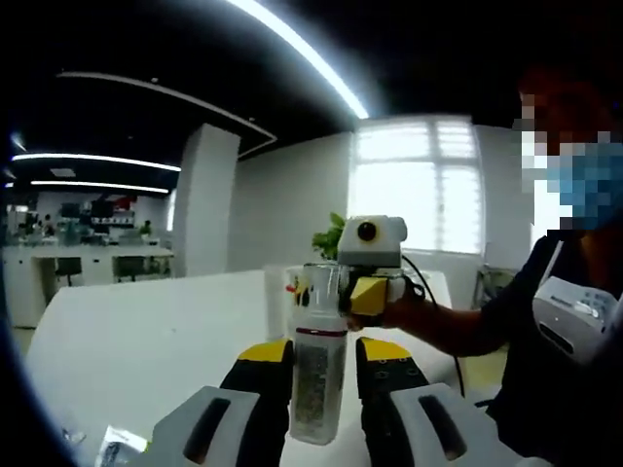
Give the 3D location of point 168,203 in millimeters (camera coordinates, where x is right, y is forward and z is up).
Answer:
(-3845, 4102, 1052)

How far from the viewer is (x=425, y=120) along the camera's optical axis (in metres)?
2.132

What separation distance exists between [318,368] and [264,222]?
3.519 m

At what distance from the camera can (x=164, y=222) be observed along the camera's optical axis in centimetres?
402.8

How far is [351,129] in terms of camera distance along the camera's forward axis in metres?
2.664

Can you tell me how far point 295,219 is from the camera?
312.1cm

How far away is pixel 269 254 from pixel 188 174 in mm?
1845

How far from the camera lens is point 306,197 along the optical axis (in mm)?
3031

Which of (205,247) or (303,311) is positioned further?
(205,247)

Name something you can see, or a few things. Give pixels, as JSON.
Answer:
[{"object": "worktop", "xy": [146, 331]}]

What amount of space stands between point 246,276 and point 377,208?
192.4cm

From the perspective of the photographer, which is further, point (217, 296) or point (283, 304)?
point (217, 296)

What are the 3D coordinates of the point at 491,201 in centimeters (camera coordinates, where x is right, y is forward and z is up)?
(194.3, 173.3, 49.9)

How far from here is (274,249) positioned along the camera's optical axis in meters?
3.329

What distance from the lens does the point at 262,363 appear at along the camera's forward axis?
8.0 centimetres

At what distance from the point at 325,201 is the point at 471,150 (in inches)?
84.32

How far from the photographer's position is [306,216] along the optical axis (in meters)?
3.029

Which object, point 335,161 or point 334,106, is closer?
point 334,106
